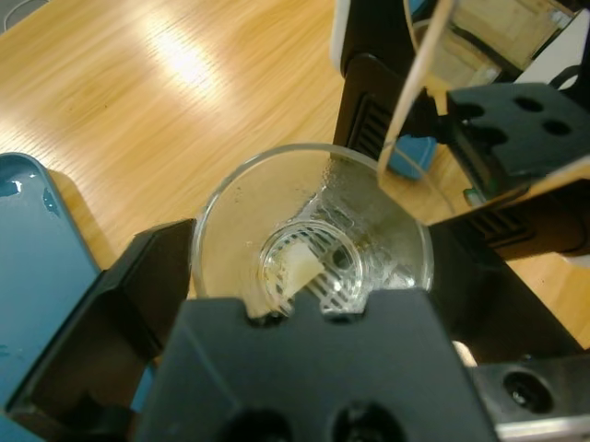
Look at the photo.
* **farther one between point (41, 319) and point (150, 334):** point (41, 319)
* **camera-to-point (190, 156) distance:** 21 centimeters
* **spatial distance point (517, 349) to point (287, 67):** 24 centimeters
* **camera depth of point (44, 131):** 21 centimeters
